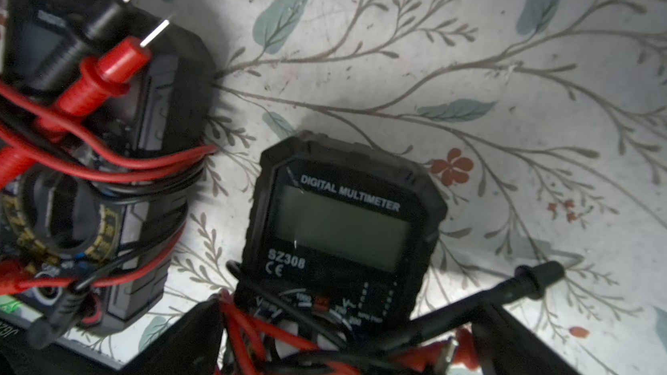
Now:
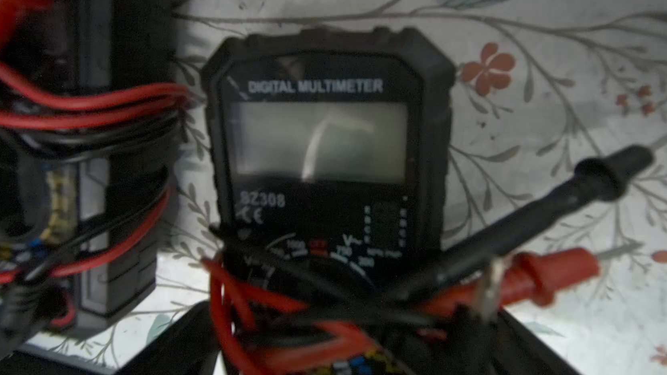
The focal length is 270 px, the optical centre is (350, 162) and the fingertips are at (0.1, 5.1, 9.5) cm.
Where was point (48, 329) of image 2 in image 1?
[78, 325]
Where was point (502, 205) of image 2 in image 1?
[454, 271]
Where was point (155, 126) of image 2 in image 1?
[188, 178]
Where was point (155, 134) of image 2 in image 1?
[187, 183]
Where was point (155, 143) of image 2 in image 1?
[185, 189]
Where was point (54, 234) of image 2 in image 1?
[96, 251]
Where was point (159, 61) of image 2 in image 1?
[197, 125]
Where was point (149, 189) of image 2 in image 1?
[172, 220]
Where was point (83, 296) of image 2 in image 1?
[110, 303]
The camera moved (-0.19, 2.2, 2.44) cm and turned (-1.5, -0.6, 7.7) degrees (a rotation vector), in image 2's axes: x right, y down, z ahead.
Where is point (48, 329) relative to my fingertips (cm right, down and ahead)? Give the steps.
Match in image 1: (78, 325)
Lens distortion: small
With the camera's turn undone = (78, 325) rotated by (1.5, 0.6, -7.7) degrees = (111, 348)
Disparity in x = 111 - 48 = 63 px
Pixels from centre = 111 - 350 = -239 px
Depth = (focal length · move right - pixels from centre · move ahead) / disparity = (270 · (-0.19) - (-239) · 2.44) / 63 = (-51.3 - (-583.16)) / 63 = 531.86 / 63 = 8.4 cm
Right of the camera ≈ -9.5 cm
Down from the camera ≈ 4.9 cm
From the fingertips = (right, down, depth) - fingertips = (-9.5, 4.9, 8.4) - (0.1, 5.1, 9.5) = (-9.6, -0.2, -1.1) cm
If I closed now, would that point be between the fingertips? no
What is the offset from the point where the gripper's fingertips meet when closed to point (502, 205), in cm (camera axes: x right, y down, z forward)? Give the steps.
Match in image 1: (454, 271)
Lens distortion: small, but non-square pixels can throw off triangulation
Depth ≈ 10.2 cm
Right of the camera = (x - centre x) · depth / focal length = (502 - 350) · 10.2 / 270 = 5.7 cm
Down from the camera = (y - centre y) · depth / focal length = (205 - 162) · 10.2 / 270 = 1.6 cm
From the fingertips = (right, down, depth) - fingertips = (5.7, 1.6, 10.2) - (0.1, 5.1, 9.5) = (5.6, -3.5, 0.7) cm
If I closed now, would that point be between the fingertips? no
